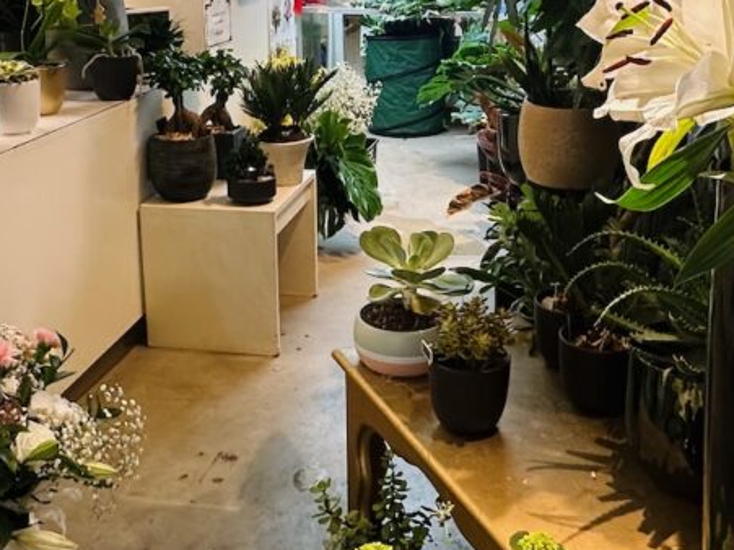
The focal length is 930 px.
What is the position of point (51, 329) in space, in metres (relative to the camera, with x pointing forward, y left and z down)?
(2.39, 0.80, 0.13)

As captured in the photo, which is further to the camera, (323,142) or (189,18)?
(323,142)

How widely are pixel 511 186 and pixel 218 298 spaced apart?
1120mm

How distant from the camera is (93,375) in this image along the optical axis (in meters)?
2.78

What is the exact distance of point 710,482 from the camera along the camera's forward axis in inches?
26.9

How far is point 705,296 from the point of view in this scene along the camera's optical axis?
1173 mm

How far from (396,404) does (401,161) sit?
390 cm

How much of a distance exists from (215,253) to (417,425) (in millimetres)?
1492

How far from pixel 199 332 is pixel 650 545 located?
1.97 meters

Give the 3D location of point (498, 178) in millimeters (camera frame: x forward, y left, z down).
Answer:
(2562, -364, -272)

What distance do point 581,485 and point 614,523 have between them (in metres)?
0.08

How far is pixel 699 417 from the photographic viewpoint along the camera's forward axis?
118cm

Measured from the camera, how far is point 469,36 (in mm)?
5695

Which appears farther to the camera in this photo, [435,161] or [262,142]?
[435,161]

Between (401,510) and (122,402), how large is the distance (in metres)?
0.64

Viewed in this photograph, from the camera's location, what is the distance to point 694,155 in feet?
1.87

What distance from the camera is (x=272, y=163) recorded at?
305cm

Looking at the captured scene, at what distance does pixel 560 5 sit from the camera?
4.21 ft

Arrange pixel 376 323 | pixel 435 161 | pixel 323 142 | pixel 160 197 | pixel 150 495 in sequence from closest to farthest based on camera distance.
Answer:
pixel 376 323
pixel 150 495
pixel 160 197
pixel 323 142
pixel 435 161

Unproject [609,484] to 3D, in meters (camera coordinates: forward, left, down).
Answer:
(1.34, -0.34, 0.28)

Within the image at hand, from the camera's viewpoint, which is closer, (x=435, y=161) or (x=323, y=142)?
(x=323, y=142)

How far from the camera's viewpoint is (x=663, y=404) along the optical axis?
1218mm

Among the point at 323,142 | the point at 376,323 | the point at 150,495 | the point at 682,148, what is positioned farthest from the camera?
the point at 323,142
